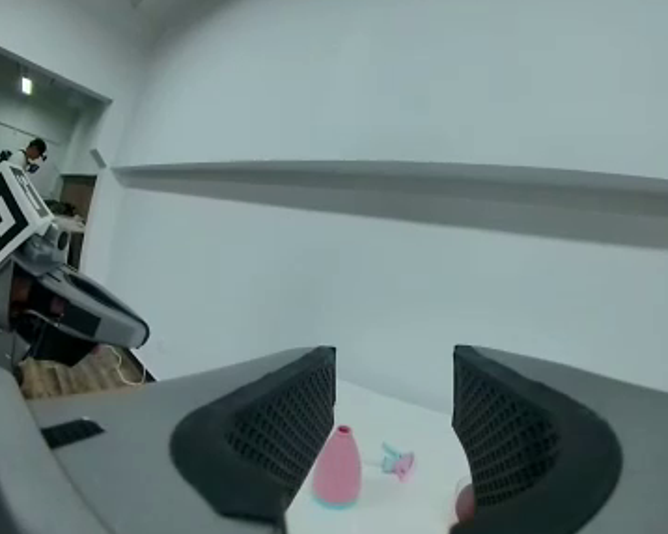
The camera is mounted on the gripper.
Q: Would the spot at (654, 183) be more than 30 centimetres from the camera in this shot?
A: Yes.
Q: Distance from camera to the spot at (586, 92): does it exceed 20 centimetres?
A: Yes.
Q: What's the camera depth reading for the spot at (508, 452)? No need to be exact. Spell it out.
A: Seven centimetres.
Q: Judge whether the spot at (413, 2) lies more than 30 centimetres away from the camera.
A: Yes.
Q: Looking at this photo, what's the depth of the spot at (344, 170)? No need to be exact. Spell it out.
A: One hundred centimetres.
Q: Could you check if the spot at (256, 53) is closer to the camera than 58 centimetres?
A: No.
Q: Estimate how far from the lens the spot at (243, 353) is. No need to be exact. Spell it out.
A: One hundred thirty-three centimetres.
